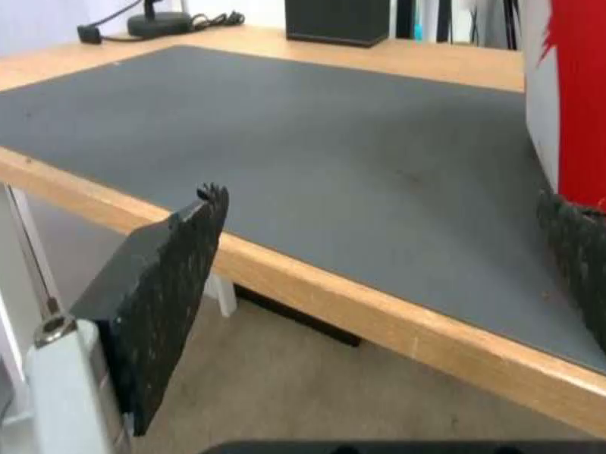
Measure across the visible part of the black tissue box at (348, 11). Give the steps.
True size ≈ 22.5 cm
Opposite edges: (285, 10), (389, 12)
Apparent size = √((389 - 285)² + (12 - 10)²) = 104 px
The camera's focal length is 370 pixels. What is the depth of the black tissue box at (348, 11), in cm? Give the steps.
Distance from the camera = focal length · true size / apparent size = 370 · 22.5 / 104 = 80.0 cm
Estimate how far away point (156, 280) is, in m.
0.082
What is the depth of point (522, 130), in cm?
42.5
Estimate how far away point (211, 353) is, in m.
1.201
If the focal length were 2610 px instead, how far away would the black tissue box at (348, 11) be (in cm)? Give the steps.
Distance from the camera = focal length · true size / apparent size = 2610 · 22.5 / 104 = 564.7 cm
